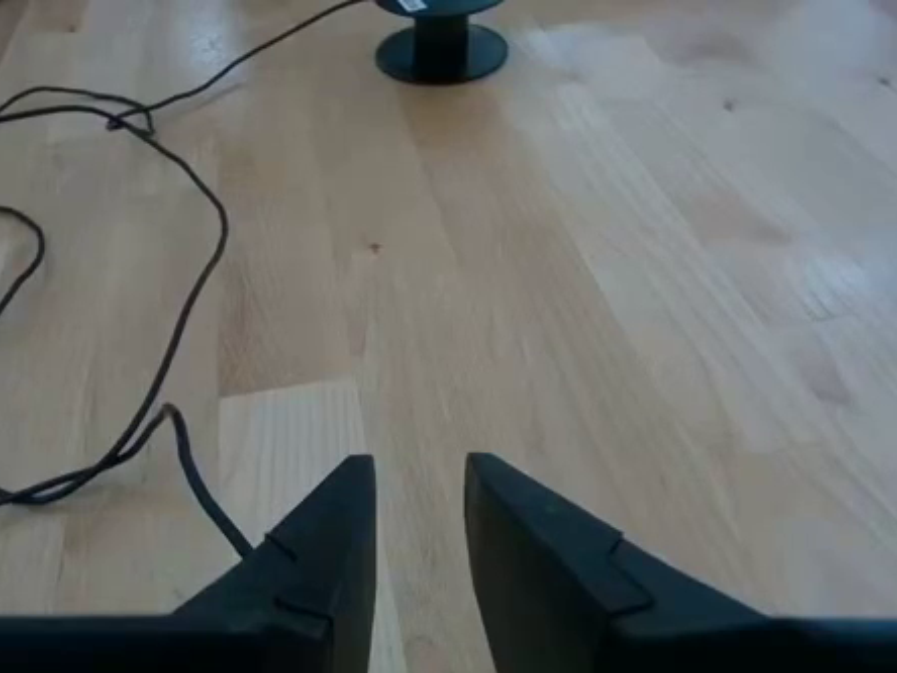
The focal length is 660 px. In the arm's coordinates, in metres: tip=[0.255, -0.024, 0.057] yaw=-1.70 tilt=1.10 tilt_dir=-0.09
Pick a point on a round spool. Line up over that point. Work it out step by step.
Round spool: at (447, 51)
Spot straight below the gripper: (420, 624)
Error right in the image ≈ 0.031 m
Error up in the image ≈ 0.274 m
Image right, in the arm's axes = (cos(yaw), sin(yaw)) = (cos(-1.70), sin(-1.70)) = (-0.129, -0.992)
Image up, in the arm's axes = (-sin(yaw), cos(yaw)) = (0.992, -0.129)
Move = error right · image right + error up · image up = 0.031 · (-0.129, -0.992) + 0.274 · (0.992, -0.129) = (0.268, -0.066) m
Goal = tip + move = (0.255, -0.024) + (0.268, -0.066) = (0.523, -0.090) m
Distance to move = √(0.268² + (-0.066)²) = 0.276 m
Already lined up (within 0.02 m)? 0.276 ≥ 0.02, so no
